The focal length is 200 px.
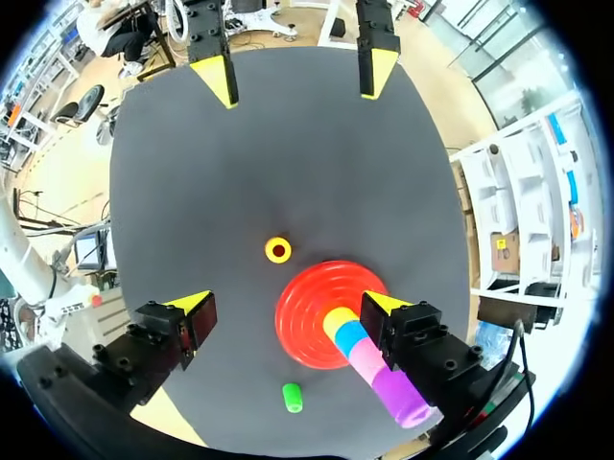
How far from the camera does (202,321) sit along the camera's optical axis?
0.085m

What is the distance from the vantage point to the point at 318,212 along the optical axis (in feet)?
0.935

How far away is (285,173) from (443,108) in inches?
76.57

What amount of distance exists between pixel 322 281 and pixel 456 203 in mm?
325

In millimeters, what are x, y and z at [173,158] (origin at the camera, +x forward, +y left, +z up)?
(266, 192, 103)

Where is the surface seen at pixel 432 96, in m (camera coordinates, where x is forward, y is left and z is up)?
(1.254, -1.247, 1.163)

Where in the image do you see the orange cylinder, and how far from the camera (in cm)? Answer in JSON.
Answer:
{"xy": [278, 249], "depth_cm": 22.9}

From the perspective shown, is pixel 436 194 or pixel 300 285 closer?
pixel 300 285

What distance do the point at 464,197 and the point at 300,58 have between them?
1.518 meters

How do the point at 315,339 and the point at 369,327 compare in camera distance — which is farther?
the point at 315,339

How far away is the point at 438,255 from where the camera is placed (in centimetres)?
30.5

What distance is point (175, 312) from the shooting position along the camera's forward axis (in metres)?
0.067

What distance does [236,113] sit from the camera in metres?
0.284

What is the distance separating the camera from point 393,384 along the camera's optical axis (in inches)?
3.76

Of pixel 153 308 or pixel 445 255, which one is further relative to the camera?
pixel 445 255

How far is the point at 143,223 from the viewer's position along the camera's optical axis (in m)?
0.252

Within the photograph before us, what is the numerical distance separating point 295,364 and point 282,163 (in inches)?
12.15

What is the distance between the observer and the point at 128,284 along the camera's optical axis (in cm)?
23.9
